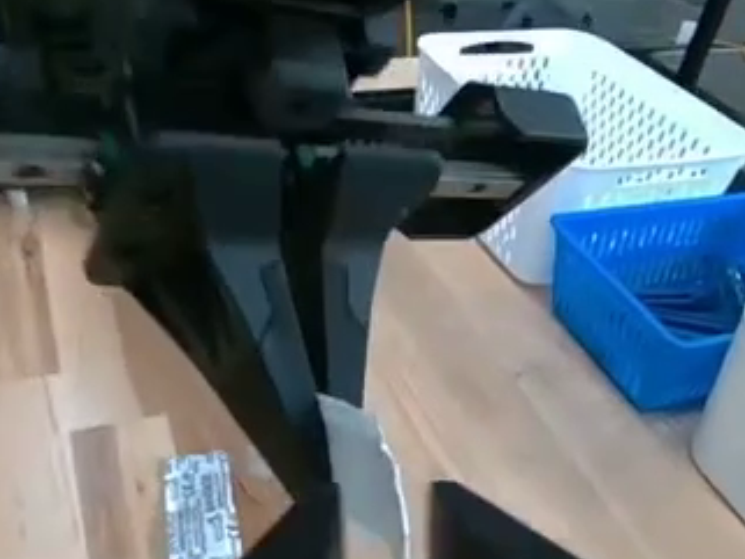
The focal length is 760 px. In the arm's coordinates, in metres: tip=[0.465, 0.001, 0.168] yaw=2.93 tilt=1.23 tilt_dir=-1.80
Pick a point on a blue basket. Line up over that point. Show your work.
Blue basket: pixel (646, 249)
Where the gripper would land: below the image
Error right in the image: about 0.185 m
Error up in the image: about 0.317 m
Image right, in the arm's axes = (cos(yaw), sin(yaw)) = (cos(2.93), sin(2.93)) = (-0.978, 0.210)
Image up, in the arm's axes = (-sin(yaw), cos(yaw)) = (-0.210, -0.978)
Move = error right * image right + error up * image up = 0.185 * (-0.978, 0.210) + 0.317 * (-0.210, -0.978) = (-0.247, -0.271) m
Goal = tip + move = (0.465, 0.001) + (-0.247, -0.271) = (0.218, -0.270) m
Length of the move = sqrt((-0.247)^2 + (-0.271)^2) = 0.367 m
Lined up before the move (within 0.02 m)? 0.367 >= 0.02, so no
